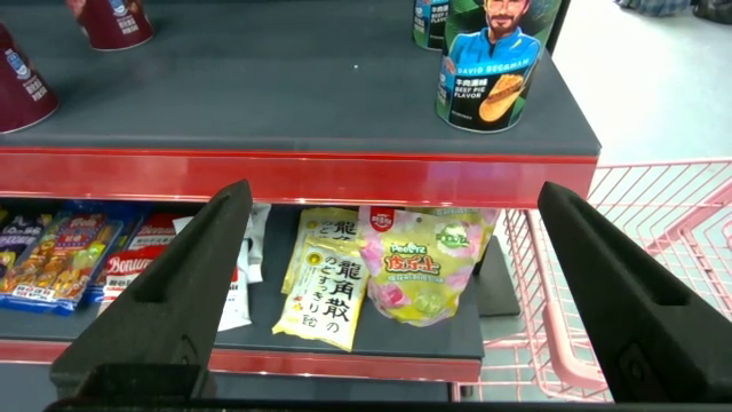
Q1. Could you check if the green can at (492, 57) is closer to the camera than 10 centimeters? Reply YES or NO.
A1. NO

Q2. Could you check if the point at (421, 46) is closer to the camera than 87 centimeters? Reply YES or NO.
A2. YES

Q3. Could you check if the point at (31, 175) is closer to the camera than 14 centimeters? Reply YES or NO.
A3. NO

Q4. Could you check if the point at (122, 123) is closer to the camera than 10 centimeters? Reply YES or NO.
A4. NO

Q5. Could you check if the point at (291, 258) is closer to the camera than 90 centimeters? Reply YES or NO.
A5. YES

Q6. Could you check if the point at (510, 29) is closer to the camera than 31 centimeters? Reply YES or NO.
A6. YES

